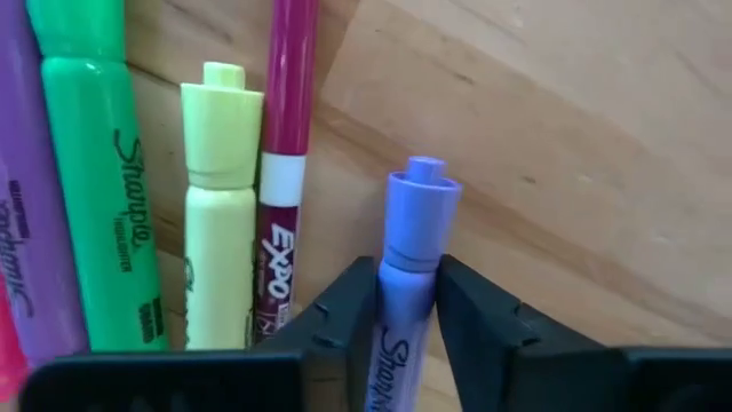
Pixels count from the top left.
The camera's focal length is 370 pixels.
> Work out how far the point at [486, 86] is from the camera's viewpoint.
0.101 m
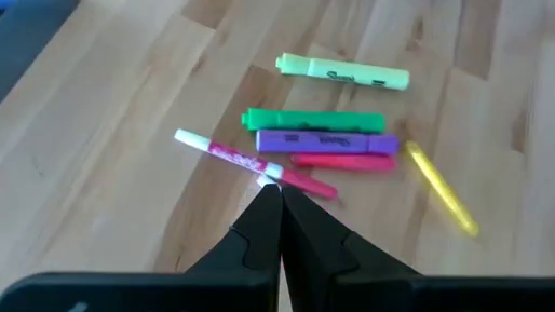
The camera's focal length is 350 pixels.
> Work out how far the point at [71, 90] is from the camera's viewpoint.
0.277 m
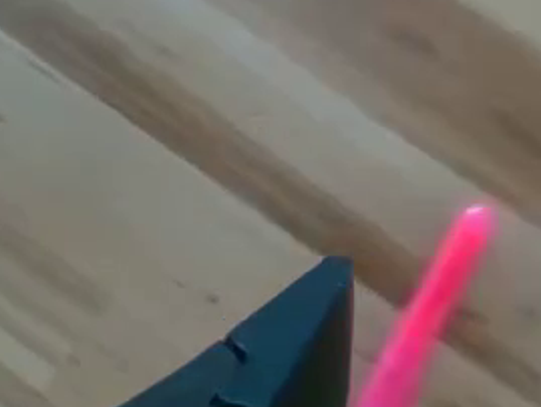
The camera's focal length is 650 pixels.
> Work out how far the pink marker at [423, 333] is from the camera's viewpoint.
0.187 m
